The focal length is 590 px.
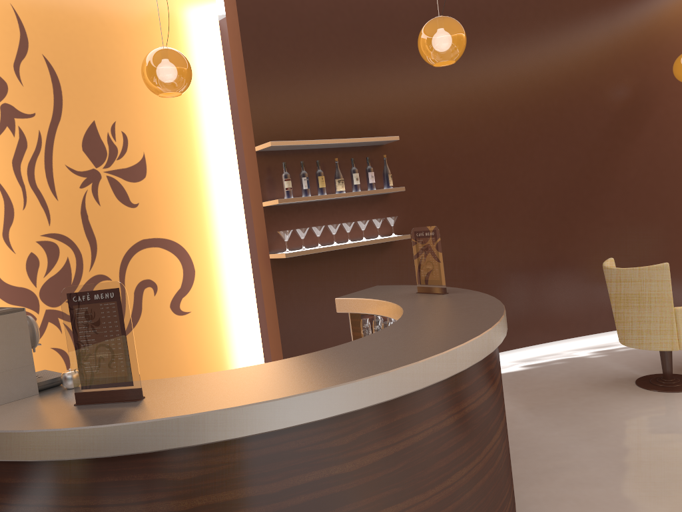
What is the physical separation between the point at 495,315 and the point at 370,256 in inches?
104

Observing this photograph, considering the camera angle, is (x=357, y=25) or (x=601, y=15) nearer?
(x=357, y=25)

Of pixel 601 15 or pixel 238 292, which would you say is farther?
pixel 601 15

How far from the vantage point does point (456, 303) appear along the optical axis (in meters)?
3.17

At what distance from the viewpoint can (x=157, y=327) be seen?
4899mm

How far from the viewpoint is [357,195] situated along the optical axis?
4.97m

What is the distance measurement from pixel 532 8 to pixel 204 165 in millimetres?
3596

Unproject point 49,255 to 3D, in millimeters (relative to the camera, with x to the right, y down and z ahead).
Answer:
(-2140, -2, 4337)

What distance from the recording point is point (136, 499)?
72.9 inches

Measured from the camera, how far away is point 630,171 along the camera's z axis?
615 cm

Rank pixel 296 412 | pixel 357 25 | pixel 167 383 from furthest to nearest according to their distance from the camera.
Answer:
pixel 357 25
pixel 167 383
pixel 296 412

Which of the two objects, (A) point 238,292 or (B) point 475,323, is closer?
(B) point 475,323

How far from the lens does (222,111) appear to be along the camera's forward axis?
5.42 meters

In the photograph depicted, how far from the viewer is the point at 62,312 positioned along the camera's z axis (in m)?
2.06

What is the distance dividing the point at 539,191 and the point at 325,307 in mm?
2564

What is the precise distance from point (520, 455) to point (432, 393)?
1.90 meters

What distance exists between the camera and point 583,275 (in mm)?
6116

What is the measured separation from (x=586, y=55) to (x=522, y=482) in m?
4.49

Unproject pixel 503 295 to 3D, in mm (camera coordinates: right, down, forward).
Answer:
(1621, 396, 5902)

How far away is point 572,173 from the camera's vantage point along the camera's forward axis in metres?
6.04

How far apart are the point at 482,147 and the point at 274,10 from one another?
235 centimetres

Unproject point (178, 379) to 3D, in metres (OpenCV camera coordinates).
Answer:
(-0.62, 0.47, 2.25)

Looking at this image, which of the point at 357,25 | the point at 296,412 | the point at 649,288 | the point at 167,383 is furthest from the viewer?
the point at 357,25
